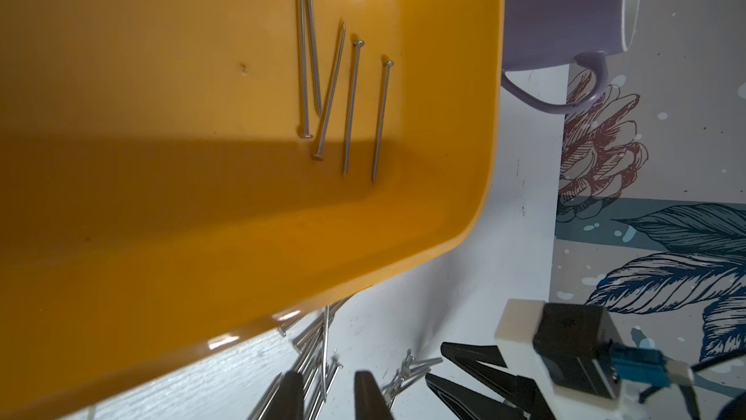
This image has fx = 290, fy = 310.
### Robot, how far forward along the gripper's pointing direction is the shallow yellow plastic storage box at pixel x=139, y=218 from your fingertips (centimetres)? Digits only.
3.6

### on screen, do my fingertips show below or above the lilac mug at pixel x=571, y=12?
below

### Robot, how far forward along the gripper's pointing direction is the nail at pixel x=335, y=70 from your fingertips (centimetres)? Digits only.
11.7

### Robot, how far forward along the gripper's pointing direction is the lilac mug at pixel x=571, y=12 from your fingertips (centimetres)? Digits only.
16.8

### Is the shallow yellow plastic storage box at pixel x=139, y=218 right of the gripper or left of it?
left

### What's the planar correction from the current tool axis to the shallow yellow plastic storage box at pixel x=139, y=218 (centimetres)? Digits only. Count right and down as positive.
[-7.4, -3.9]

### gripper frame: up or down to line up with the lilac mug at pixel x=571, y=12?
up

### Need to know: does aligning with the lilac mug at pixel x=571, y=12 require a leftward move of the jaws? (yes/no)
no

